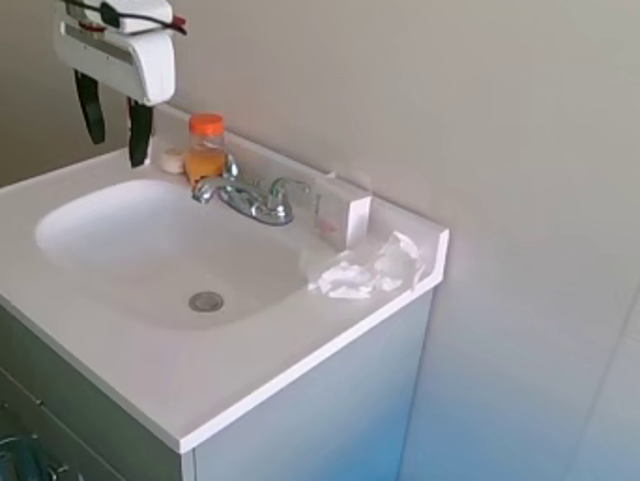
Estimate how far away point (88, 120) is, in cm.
94.0
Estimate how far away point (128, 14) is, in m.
0.766
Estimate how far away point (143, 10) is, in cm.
77.7
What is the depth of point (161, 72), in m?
0.809
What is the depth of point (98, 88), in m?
0.924
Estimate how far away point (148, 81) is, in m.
0.802
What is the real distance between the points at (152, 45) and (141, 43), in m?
0.013
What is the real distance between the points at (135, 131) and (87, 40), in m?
0.118
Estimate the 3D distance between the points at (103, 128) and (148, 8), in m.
0.215
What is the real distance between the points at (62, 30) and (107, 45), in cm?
9.1
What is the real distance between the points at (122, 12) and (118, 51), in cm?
6.2
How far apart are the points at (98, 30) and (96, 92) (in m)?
0.115
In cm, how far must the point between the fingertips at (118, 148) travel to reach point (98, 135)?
4.1
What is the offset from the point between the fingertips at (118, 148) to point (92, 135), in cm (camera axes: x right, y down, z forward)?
-3.6, -1.9, 1.1
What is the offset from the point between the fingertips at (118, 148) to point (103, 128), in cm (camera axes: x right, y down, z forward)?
-2.4, -3.1, 1.8
